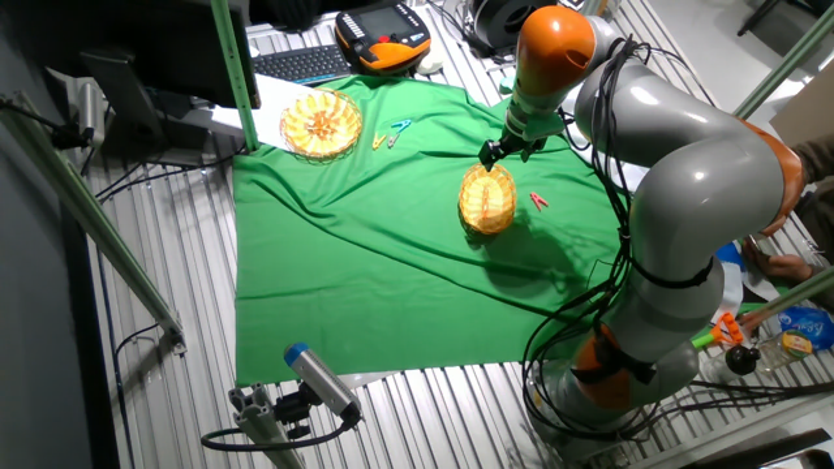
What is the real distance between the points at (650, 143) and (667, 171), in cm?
11.9
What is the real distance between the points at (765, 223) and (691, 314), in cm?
16.9
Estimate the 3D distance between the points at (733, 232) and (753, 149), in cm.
10.4
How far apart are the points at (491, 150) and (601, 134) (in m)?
0.393
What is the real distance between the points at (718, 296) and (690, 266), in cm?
11.1
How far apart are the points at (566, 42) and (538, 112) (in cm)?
18.1
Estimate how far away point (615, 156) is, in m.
0.867
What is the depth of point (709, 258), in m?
0.753
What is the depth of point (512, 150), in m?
1.245
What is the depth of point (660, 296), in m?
0.823
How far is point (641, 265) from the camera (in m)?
0.807
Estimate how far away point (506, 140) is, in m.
1.218
